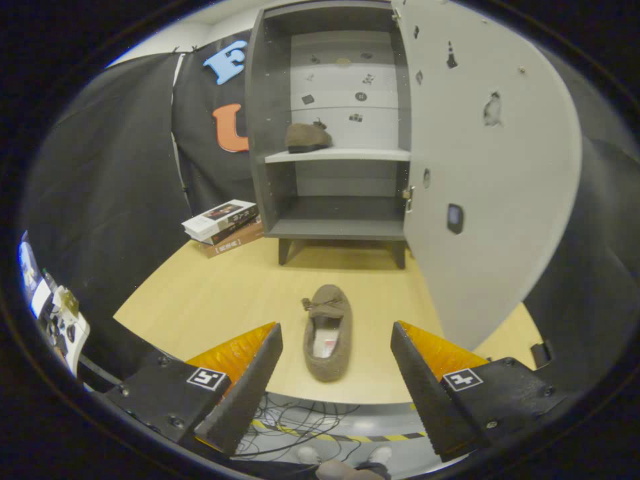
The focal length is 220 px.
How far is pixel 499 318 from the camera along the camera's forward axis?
0.138 metres

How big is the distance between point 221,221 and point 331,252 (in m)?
0.411

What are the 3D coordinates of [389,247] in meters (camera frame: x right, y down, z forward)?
(0.249, 0.029, 0.751)

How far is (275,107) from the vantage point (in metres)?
0.491

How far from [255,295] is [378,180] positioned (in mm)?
600

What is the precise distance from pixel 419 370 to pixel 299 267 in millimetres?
601

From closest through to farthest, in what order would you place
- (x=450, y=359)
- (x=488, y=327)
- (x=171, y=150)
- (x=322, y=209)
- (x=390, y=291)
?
(x=450, y=359) < (x=488, y=327) < (x=390, y=291) < (x=322, y=209) < (x=171, y=150)

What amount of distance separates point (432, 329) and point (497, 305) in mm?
287

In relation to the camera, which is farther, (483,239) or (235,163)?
(235,163)

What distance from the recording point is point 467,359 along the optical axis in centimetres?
7.3

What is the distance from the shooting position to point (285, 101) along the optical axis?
0.546 m

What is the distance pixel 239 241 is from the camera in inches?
31.06

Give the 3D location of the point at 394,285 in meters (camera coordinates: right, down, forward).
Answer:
(0.201, 0.143, 0.549)

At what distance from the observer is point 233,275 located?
63.5 cm

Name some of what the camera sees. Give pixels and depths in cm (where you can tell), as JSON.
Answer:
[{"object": "open door", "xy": [487, 167], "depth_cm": 15.6}, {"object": "shoe cabinet", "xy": [334, 133], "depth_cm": 62.7}, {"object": "brown slipper", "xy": [328, 331]}, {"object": "wooden platform", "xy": [221, 293], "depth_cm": 54.6}]

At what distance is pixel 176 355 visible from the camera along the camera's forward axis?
1.046 ft

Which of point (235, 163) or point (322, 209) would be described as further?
point (235, 163)

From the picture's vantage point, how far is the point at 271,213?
0.593 meters
